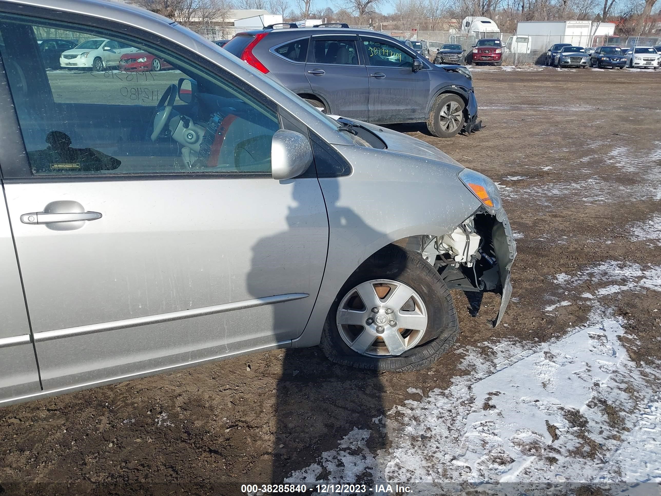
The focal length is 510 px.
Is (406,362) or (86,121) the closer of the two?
(86,121)

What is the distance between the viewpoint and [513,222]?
545 cm

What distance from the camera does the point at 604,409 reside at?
273 centimetres

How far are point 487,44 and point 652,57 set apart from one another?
9.67m

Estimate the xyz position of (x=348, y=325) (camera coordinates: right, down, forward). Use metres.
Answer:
(0.11, 0.46, 3.04)

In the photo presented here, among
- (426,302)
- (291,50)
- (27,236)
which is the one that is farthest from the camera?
(291,50)

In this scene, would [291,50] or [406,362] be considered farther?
[291,50]

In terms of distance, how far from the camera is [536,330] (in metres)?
3.51

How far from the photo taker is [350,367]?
3.08 m

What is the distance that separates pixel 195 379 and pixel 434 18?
82.5m

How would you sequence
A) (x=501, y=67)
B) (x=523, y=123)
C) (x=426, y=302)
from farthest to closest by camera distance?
(x=501, y=67), (x=523, y=123), (x=426, y=302)

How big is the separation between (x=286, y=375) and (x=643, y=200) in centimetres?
523

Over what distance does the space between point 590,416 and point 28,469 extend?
108 inches

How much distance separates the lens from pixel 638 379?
9.73 ft

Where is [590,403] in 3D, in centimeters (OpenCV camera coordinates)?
(140, 84, 277)

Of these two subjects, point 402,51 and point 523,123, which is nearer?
point 402,51

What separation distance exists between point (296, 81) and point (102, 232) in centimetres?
669

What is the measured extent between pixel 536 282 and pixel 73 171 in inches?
136

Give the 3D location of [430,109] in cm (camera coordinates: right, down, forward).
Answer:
(187, -258, 962)

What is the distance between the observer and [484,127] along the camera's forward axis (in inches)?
436

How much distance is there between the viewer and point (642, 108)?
45.7 ft

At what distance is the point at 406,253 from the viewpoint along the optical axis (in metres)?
2.93

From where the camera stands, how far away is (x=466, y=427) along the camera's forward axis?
2.61 metres
